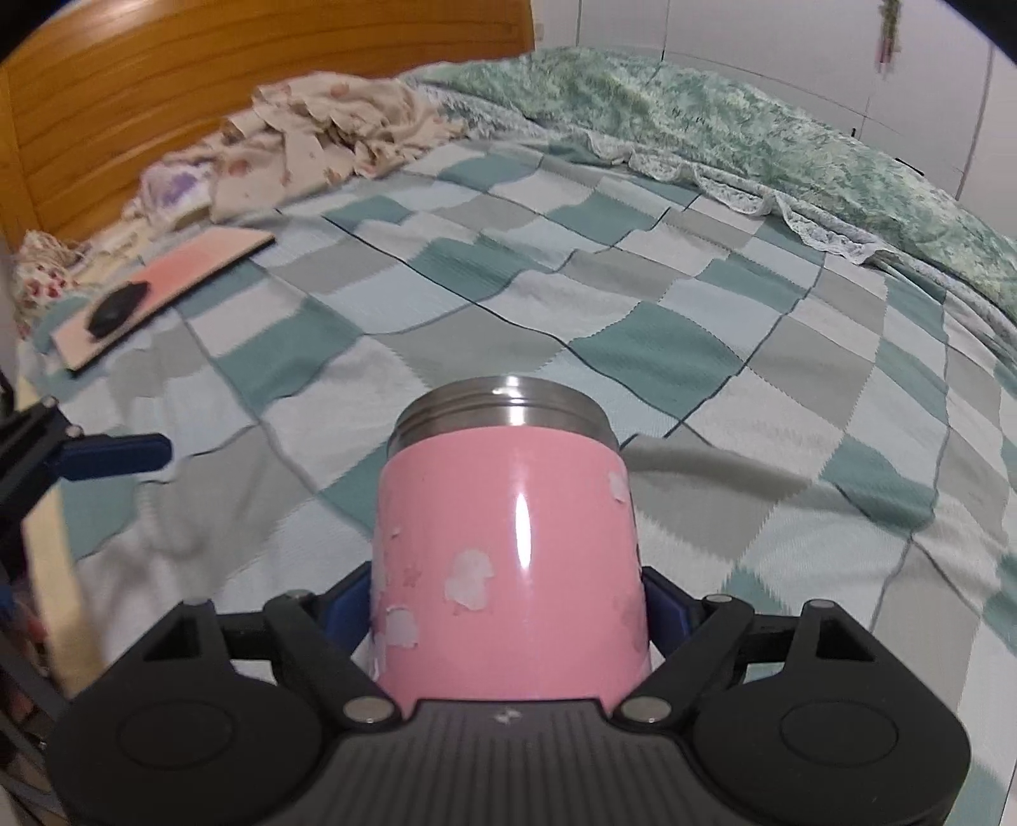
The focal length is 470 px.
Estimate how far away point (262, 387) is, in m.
0.308
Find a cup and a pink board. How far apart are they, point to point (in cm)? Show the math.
Cup: pixel (509, 560), depth: about 9.5 cm
Pink board: pixel (159, 286), depth: about 41.1 cm
Gap across the image: about 46.6 cm
Depth gap = 41.1 - 9.5 = 31.6 cm
Distance = sqrt(gap across the image^2 + depth gap^2) = sqrt(46.6^2 + 31.6^2) = 56.3 cm
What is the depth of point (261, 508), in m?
0.238
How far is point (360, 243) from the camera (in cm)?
45.3
